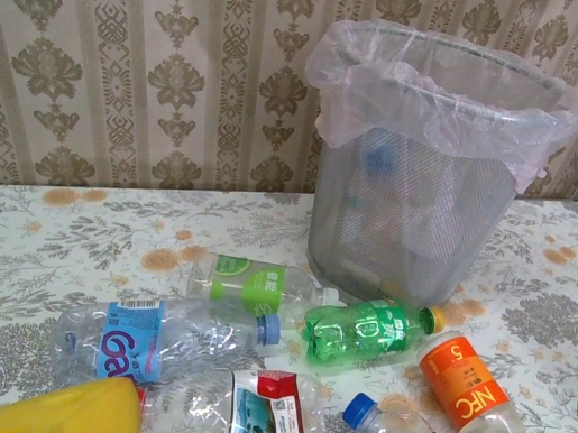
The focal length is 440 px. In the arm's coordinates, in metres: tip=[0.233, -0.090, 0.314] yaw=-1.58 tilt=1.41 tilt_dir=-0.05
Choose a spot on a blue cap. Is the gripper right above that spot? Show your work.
Blue cap: at (361, 403)
Where the gripper would land: below the image
Gap right in the image ≈ 0.066 m
Gap up in the image ≈ 0.174 m
Image right, in the arm's axes = (cos(yaw), sin(yaw)) = (cos(-1.58), sin(-1.58)) = (-0.009, -1.000)
Image up, in the arm's axes = (-sin(yaw), cos(yaw)) = (1.000, -0.009)
Move = gap right × image right + gap up × image up = 0.066 × (-0.009, -1.000) + 0.174 × (1.000, -0.009) = (0.173, -0.068) m
New position = tip + move = (0.233, -0.090) + (0.173, -0.068) = (0.406, -0.158) m
Distance to move = √(0.173² + (-0.068)²) = 0.186 m
Lined up (within 0.02 m)? 0.186 ≥ 0.02, so no
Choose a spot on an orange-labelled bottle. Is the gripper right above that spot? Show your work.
Orange-labelled bottle: at (479, 408)
Where the gripper would land: below the image
Gap right in the image ≈ 0.176 m
Gap up in the image ≈ 0.178 m
Image right, in the arm's axes = (cos(yaw), sin(yaw)) = (cos(-1.58), sin(-1.58)) = (-0.009, -1.000)
Image up, in the arm's axes = (-sin(yaw), cos(yaw)) = (1.000, -0.009)
Move = gap right × image right + gap up × image up = 0.176 × (-0.009, -1.000) + 0.178 × (1.000, -0.009) = (0.176, -0.178) m
New position = tip + move = (0.233, -0.090) + (0.176, -0.178) = (0.409, -0.268) m
Distance to move = √(0.176² + (-0.178)²) = 0.250 m
Lined up (within 0.02 m)? 0.250 ≥ 0.02, so no
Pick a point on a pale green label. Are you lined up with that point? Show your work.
Pale green label: at (255, 282)
Where the gripper would land: below the image
Gap right in the image ≈ -0.049 m
Gap up in the image ≈ 0.290 m
Image right, in the arm's axes = (cos(yaw), sin(yaw)) = (cos(-1.58), sin(-1.58)) = (-0.009, -1.000)
Image up, in the arm's axes = (-sin(yaw), cos(yaw)) = (1.000, -0.009)
Move = gap right × image right + gap up × image up = -0.049 × (-0.009, -1.000) + 0.290 × (1.000, -0.009) = (0.290, 0.046) m
New position = tip + move = (0.233, -0.090) + (0.290, 0.046) = (0.523, -0.044) m
Distance to move = √(0.290² + 0.046²) = 0.294 m
Lined up (within 0.02 m)? 0.294 ≥ 0.02, so no
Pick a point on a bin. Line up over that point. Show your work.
Bin: at (439, 127)
Where the gripper would land: below the image
Gap right in the image ≈ 0.083 m
Gap up in the image ≈ 0.289 m
Image right, in the arm's axes = (cos(yaw), sin(yaw)) = (cos(-1.58), sin(-1.58)) = (-0.009, -1.000)
Image up, in the arm's axes = (-sin(yaw), cos(yaw)) = (1.000, -0.009)
Move = gap right × image right + gap up × image up = 0.083 × (-0.009, -1.000) + 0.289 × (1.000, -0.009) = (0.288, -0.086) m
New position = tip + move = (0.233, -0.090) + (0.288, -0.086) = (0.521, -0.176) m
Distance to move = √(0.288² + (-0.086)²) = 0.301 m
Lined up to begin with (within 0.02 m)? 0.301 ≥ 0.02, so no
